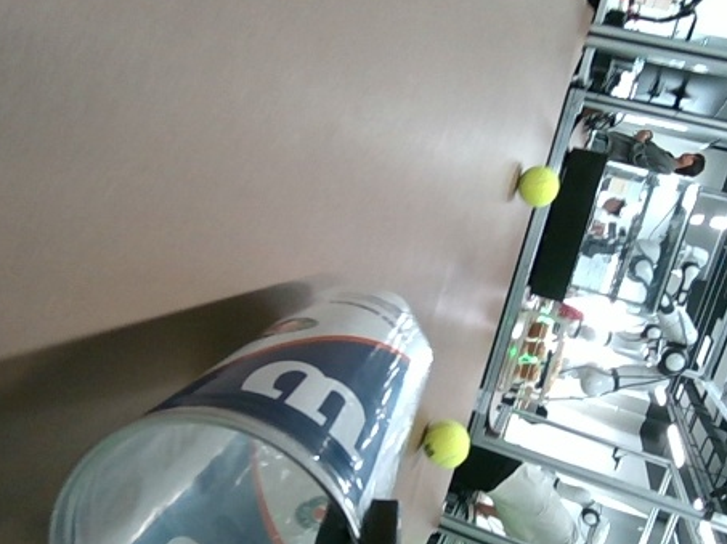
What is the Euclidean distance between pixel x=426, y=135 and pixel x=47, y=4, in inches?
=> I get 13.2 in.
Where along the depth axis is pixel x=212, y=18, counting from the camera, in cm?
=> Its depth is about 20.2 cm.
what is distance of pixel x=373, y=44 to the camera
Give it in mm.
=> 322 mm.
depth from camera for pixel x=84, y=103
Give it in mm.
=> About 163 mm.
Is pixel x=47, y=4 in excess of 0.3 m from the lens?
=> No.
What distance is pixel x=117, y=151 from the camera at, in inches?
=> Around 7.0 in.
